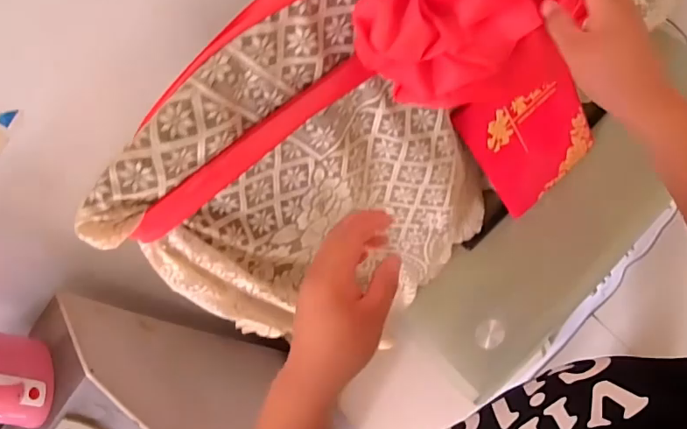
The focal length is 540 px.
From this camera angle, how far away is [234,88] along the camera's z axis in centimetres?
50.6

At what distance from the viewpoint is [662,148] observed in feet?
1.048

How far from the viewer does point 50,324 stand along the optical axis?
0.705 metres

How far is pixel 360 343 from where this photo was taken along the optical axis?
0.367 metres

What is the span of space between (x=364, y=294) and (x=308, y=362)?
62 millimetres

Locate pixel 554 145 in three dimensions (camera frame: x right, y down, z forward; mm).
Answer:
(351, -119, 847)

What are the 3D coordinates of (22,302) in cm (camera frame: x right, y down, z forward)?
(-53.1, 13.6, 75.8)

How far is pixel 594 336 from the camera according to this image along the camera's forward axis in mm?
1213

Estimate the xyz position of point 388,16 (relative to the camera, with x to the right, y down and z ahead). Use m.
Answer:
(0.035, -0.166, 0.427)

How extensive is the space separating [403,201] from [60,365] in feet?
1.841

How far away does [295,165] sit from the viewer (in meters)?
0.637

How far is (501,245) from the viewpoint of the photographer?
931 mm

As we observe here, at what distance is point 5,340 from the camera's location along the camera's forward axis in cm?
63.8

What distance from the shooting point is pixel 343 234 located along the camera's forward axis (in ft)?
1.249
